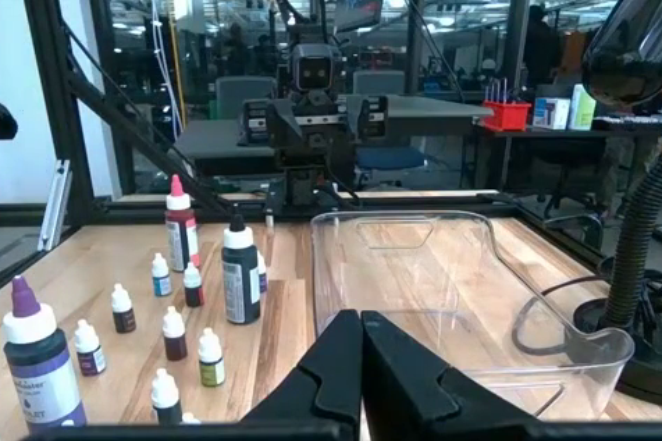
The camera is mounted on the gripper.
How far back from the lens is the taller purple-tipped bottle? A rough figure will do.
284mm.
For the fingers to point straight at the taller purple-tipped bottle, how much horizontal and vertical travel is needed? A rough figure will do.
Left 191mm, then down 103mm.
